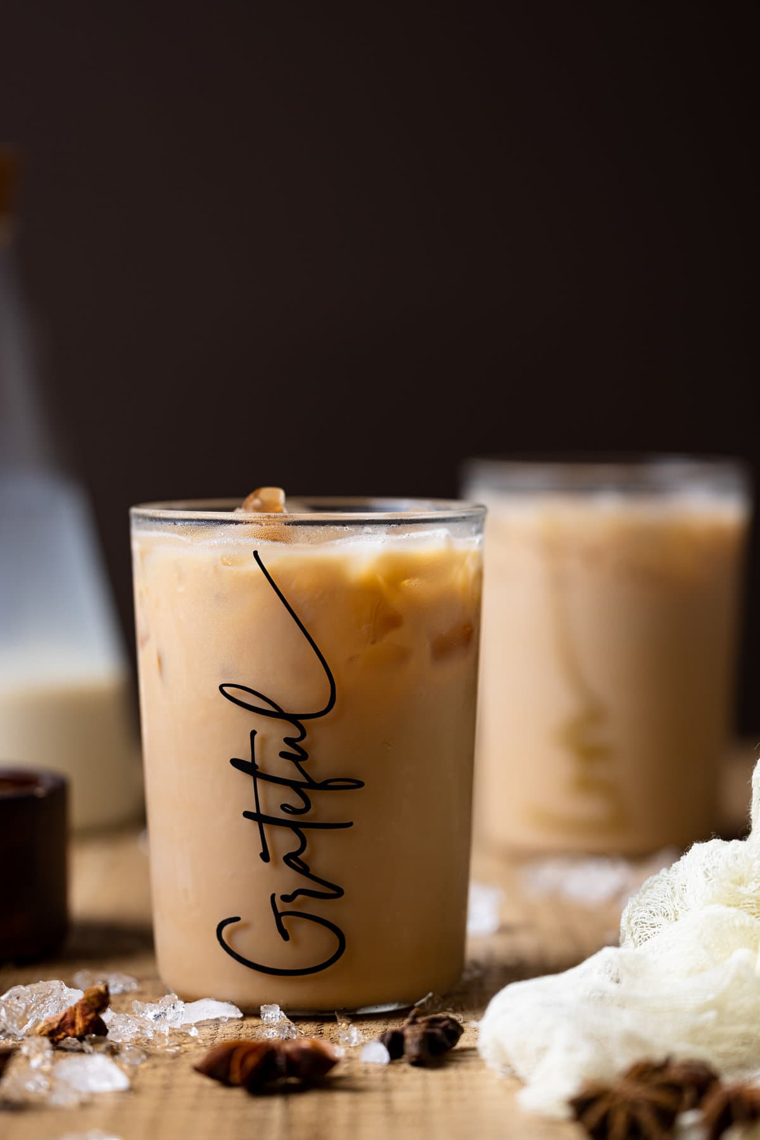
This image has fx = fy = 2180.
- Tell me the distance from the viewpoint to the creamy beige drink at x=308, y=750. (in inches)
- around 17.6in
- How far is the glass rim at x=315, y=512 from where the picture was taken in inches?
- around 18.3in
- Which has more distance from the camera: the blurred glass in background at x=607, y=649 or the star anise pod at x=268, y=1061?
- the blurred glass in background
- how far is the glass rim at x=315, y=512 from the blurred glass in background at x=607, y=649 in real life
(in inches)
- around 6.9in
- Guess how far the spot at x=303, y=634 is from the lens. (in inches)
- around 17.5in
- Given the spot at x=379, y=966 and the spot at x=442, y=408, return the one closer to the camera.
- the spot at x=379, y=966
